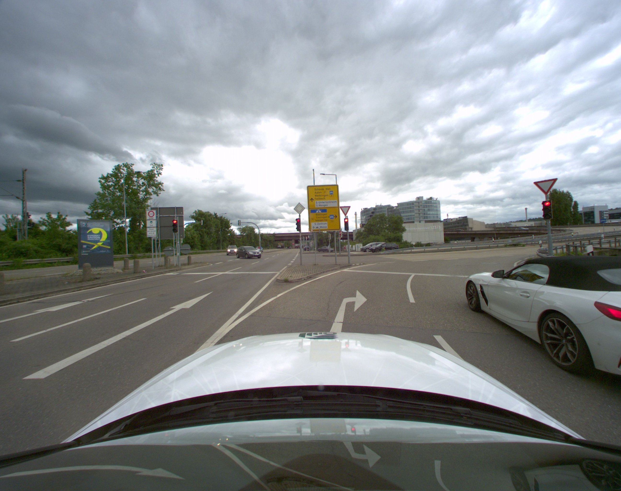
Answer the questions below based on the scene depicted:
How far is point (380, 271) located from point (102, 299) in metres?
11.3

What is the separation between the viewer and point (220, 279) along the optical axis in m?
10.8

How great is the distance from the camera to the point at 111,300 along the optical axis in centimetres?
689

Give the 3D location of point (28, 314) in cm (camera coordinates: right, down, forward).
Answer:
(-687, 167, 558)

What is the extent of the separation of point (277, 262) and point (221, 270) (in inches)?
258

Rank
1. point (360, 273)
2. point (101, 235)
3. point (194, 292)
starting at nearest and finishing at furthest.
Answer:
point (194, 292) < point (360, 273) < point (101, 235)

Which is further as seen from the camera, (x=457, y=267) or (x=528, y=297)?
(x=457, y=267)

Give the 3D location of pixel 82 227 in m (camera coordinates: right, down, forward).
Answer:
(-12.51, -0.90, 12.49)

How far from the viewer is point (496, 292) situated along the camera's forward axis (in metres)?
4.19

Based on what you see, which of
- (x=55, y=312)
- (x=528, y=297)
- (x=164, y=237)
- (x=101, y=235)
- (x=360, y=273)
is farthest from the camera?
(x=164, y=237)

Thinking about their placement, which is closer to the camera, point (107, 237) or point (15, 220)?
point (107, 237)

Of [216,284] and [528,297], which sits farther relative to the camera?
[216,284]

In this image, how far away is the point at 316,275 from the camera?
36.8 feet

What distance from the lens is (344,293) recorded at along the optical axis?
724 cm

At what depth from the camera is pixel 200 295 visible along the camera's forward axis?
7.27 metres

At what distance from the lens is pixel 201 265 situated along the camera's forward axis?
17.8 meters

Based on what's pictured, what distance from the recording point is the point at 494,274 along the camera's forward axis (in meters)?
4.12

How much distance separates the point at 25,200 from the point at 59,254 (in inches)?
327

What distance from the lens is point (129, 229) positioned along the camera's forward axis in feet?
112

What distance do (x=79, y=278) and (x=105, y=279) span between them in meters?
0.87

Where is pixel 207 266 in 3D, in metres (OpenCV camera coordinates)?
(-8.27, 1.71, 17.85)

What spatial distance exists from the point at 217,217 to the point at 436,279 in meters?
68.0

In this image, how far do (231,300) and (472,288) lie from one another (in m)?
6.12
